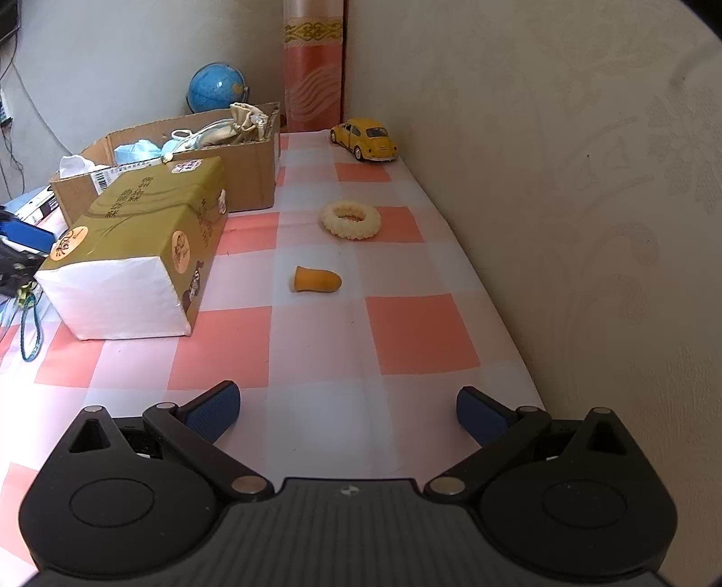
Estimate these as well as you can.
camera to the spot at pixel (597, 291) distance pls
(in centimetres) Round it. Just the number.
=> 12
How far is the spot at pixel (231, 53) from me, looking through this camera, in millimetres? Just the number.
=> 882
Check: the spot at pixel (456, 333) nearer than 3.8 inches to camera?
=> No
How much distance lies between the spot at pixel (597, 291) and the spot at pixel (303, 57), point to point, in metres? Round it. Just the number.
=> 0.82
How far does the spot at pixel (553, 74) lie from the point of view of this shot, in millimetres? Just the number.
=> 120
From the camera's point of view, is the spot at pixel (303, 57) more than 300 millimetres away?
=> Yes
